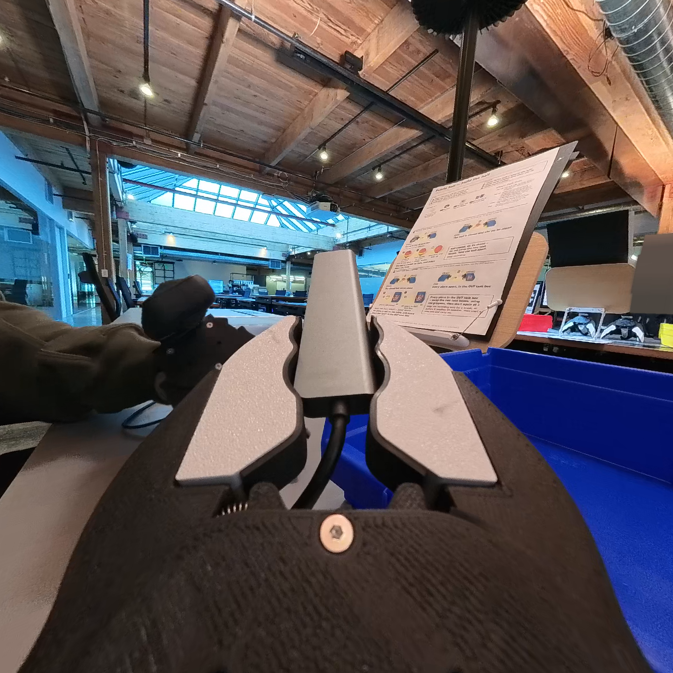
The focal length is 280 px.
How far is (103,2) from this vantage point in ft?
8.525

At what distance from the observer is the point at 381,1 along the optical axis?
8.121 ft

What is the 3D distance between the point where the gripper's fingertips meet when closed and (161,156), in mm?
6126

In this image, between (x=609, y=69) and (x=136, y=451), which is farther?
(x=609, y=69)

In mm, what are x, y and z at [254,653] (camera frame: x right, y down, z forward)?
(-11, 43, 38)

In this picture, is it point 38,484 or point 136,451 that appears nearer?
point 136,451

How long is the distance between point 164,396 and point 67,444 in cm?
10.1

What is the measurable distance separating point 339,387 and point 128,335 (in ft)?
1.067

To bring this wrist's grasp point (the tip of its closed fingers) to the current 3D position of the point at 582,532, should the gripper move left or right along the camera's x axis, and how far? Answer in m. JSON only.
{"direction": "right", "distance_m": 0.047}

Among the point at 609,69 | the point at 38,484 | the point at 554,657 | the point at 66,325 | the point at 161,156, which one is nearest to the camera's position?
the point at 554,657

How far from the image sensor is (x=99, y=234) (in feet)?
14.047

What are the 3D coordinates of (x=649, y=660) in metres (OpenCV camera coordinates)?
(0.116, 0.120, 0.105)

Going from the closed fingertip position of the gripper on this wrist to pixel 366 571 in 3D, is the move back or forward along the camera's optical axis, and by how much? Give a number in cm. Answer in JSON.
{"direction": "back", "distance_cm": 9.9}

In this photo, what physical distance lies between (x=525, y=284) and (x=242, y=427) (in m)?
0.513

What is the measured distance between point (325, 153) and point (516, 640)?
558.2 centimetres

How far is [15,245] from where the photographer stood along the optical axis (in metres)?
4.674

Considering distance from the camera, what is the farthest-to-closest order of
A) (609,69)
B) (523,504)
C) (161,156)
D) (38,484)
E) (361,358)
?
1. (161,156)
2. (609,69)
3. (38,484)
4. (361,358)
5. (523,504)

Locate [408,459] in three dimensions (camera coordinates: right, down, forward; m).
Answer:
(0.017, 0.029, 0.067)

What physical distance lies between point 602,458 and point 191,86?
509.7 centimetres

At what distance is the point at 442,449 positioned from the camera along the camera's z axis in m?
0.069

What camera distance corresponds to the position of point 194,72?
3.342 m

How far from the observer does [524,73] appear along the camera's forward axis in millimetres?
2031

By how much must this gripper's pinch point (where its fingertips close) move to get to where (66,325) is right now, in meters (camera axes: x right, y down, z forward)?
(-0.312, -0.005, 0.181)

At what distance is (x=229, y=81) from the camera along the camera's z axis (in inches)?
136.06

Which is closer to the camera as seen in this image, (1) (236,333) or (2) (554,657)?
(2) (554,657)

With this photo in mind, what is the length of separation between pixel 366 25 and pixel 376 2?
0.676ft

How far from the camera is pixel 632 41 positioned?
1886 mm
